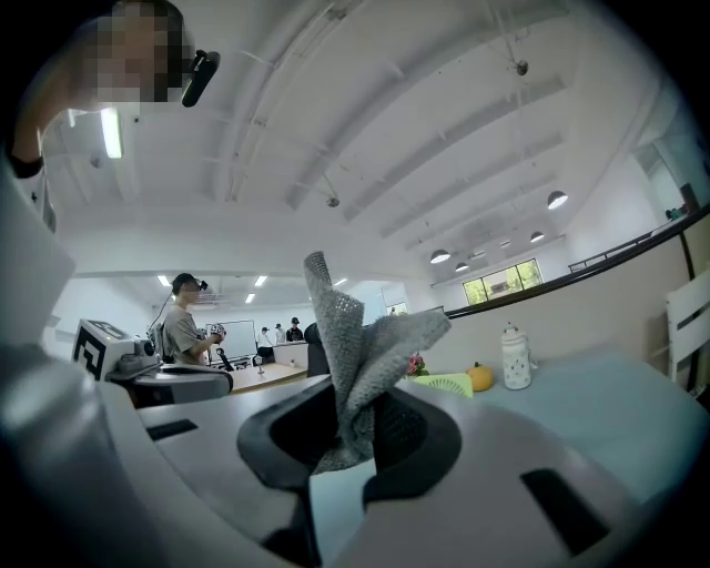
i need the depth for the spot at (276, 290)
~5.8 meters.
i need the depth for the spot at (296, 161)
~2.2 meters.
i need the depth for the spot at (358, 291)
~6.4 meters.
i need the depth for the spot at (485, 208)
~3.8 meters.
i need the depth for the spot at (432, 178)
~3.1 meters.
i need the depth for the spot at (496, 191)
~3.3 meters.
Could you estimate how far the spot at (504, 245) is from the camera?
~4.4 meters.
